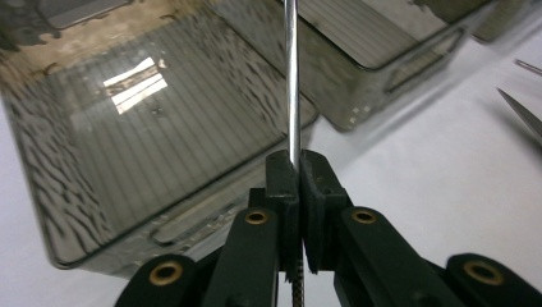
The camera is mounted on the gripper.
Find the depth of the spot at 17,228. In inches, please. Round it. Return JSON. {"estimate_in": 8}
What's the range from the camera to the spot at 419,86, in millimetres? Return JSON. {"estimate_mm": 268}
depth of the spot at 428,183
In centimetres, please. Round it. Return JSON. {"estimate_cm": 22}
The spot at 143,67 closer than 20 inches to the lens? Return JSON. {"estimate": true}
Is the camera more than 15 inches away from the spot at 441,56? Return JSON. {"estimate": false}
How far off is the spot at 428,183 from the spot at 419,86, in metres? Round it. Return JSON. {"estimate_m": 0.10}
